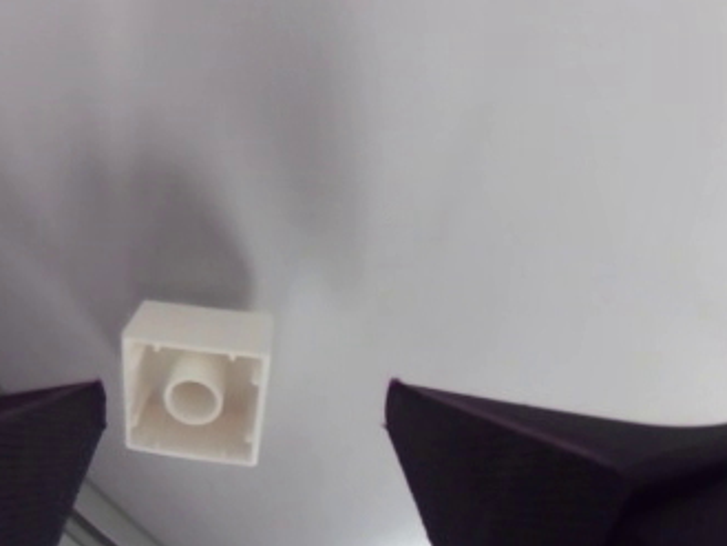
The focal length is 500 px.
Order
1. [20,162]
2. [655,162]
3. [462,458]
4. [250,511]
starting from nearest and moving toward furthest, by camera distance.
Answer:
[462,458]
[20,162]
[655,162]
[250,511]

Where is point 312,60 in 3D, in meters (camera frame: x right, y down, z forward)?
(-0.010, -0.047, 0.104)

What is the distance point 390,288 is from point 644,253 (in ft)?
0.260

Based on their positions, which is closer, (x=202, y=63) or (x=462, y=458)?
(x=462, y=458)

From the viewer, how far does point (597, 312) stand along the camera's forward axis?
137mm

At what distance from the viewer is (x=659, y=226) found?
0.432ft

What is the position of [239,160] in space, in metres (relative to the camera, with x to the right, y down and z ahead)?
(-0.027, -0.026, 0.109)

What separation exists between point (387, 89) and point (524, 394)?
0.094 metres

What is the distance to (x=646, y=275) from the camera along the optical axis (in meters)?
0.136

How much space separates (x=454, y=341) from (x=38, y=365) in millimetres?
116

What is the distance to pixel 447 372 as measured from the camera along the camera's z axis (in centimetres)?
13.6

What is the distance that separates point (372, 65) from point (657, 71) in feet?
0.274

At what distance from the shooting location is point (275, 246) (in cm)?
11.7

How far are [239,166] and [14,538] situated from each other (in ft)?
0.291

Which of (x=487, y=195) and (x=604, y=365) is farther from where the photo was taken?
(x=604, y=365)

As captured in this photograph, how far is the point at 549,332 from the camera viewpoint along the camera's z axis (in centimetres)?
13.7

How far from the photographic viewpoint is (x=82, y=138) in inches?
3.97

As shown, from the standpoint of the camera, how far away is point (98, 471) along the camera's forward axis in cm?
13.3

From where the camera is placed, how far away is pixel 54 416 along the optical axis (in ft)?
0.232

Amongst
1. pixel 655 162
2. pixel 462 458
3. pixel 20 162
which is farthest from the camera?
pixel 655 162

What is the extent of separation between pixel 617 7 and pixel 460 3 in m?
0.047

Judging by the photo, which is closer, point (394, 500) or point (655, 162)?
point (655, 162)

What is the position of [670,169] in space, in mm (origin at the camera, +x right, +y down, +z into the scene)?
(92, -29, 126)
